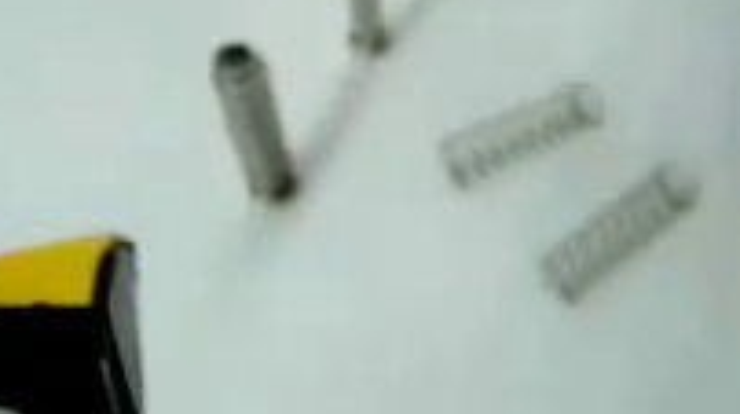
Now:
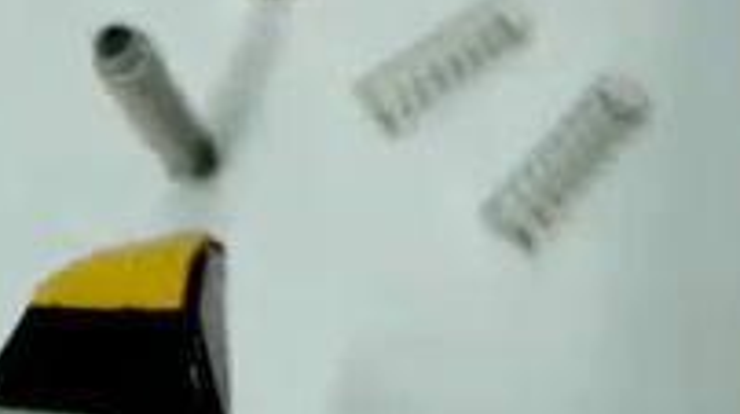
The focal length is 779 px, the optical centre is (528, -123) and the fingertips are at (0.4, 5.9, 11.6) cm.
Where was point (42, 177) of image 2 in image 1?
[124, 176]
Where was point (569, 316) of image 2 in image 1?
[607, 372]
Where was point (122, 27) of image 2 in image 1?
[242, 47]
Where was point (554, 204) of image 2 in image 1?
[603, 269]
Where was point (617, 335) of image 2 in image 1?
[644, 389]
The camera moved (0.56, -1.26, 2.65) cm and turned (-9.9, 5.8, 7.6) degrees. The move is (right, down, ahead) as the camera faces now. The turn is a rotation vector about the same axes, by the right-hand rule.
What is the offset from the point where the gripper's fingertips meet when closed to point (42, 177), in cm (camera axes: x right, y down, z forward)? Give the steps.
Match in image 1: (124, 176)
Lens distortion: noticeable, but triangulation still works here
With the camera's turn undone = (124, 176) rotated by (9.9, -5.8, -7.6) degrees = (80, 97)
Shift in y = 97 - 177 = -80 px
Pixels from centre = 97 - (-123) = 220 px
Depth = (focal length * move down - pixels from centre * move ahead) / shift = (779 * (-1.26) - 220 * 2.65) / (-80) = (-981.54 - 583) / (-80) = -1564.54 / (-80) = 19.6 cm
Right of the camera ≈ -15.2 cm
Down from the camera ≈ 9.4 cm
From the fingertips = (right, down, depth) - fingertips = (-15.2, 9.4, 19.6) - (0.4, 5.9, 11.6) = (-15.6, 3.5, 8.0) cm
If I closed now, would that point be between the fingertips? no
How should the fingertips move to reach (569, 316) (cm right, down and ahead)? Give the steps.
Match in image 1: (607, 372)
Lens distortion: too large to triangulate
Estimated depth ≈ 16.6 cm
Right of the camera ≈ 1.0 cm
Down from the camera ≈ 10.6 cm
From the fingertips = (right, down, depth) - fingertips = (1.0, 10.6, 16.6) - (0.4, 5.9, 11.6) = (0.6, 4.7, 5.0) cm
If I closed now, would that point be between the fingertips? no
